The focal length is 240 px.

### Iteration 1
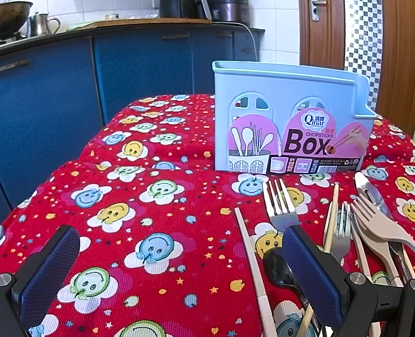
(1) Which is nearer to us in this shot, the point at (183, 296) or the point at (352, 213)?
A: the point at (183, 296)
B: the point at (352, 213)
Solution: A: the point at (183, 296)

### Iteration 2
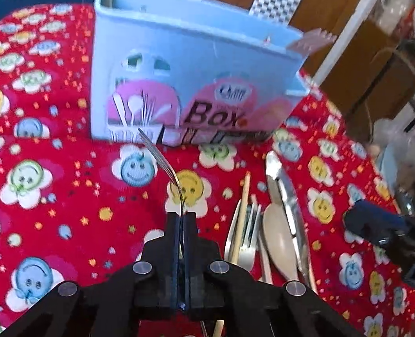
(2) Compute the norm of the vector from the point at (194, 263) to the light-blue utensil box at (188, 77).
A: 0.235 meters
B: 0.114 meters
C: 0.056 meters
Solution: B: 0.114 meters
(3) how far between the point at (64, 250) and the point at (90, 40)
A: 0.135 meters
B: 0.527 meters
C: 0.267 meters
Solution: C: 0.267 meters
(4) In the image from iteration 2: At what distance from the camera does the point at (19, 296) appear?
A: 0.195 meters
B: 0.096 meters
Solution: B: 0.096 meters
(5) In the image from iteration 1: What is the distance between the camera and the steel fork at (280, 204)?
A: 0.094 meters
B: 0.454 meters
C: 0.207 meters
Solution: C: 0.207 meters
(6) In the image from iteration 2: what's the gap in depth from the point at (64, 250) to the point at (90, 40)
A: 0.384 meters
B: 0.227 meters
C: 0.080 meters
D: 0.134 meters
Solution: D: 0.134 meters
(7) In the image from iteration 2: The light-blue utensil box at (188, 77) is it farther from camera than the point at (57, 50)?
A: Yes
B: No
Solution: B: No
